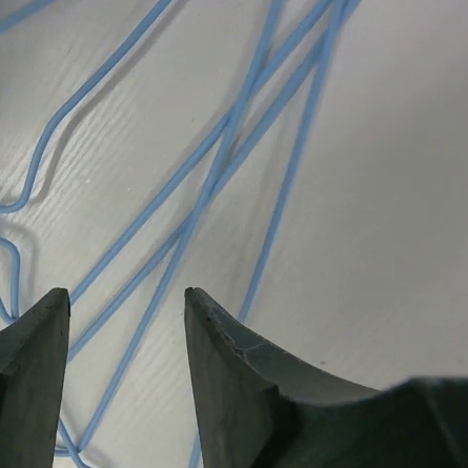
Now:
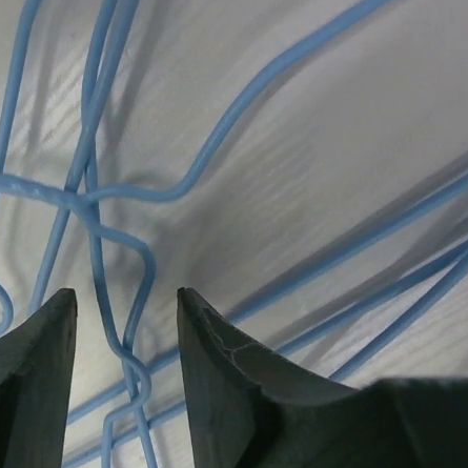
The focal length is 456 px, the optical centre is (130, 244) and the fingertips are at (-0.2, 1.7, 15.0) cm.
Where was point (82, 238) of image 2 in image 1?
out of view
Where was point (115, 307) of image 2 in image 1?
[2, 296]
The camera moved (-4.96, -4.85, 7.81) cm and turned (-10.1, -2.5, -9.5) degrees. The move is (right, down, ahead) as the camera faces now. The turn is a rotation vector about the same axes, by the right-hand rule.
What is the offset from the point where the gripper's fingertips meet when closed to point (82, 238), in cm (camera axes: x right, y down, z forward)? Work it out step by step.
Match in image 1: out of view, so can't triangulate
Depth ~ 15.6 cm
Right of the camera = (x - centre x) * depth / focal length = (82 - 130) * 15.6 / 456 = -1.6 cm
Down from the camera = (y - centre y) * depth / focal length = (238 - 244) * 15.6 / 456 = -0.2 cm
From the fingertips = (right, down, depth) - fingertips = (-1.6, -0.2, 15.6) - (-0.2, 1.7, 15.0) = (-1.4, -1.9, 0.6) cm
Would the fingertips close on that exact spot? no
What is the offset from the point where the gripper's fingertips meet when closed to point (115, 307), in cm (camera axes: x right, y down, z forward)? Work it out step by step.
Match in image 1: (2, 296)
Lens distortion: small
With the camera's turn undone = (2, 296) rotated by (10.1, 2.5, 9.5) degrees = (23, 196)
Parallax in y = 196 - 307 = -111 px
Pixels from centre = 196 - 244 = -48 px
Depth = (focal length * move down - pixels from centre * move ahead) / parallax = (456 * (-4.85) - (-48) * 7.81) / (-111) = (-2211.6 - (-374.88)) / (-111) = -1836.72 / (-111) = 16.5 cm
Right of the camera = (x - centre x) * depth / focal length = (115 - 130) * 16.5 / 456 = -0.5 cm
Down from the camera = (y - centre y) * depth / focal length = (307 - 244) * 16.5 / 456 = 2.3 cm
From the fingertips = (right, down, depth) - fingertips = (-0.5, 2.3, 16.5) - (-0.2, 1.7, 15.0) = (-0.3, 0.6, 1.5) cm
Would the fingertips close on that exact spot? maybe
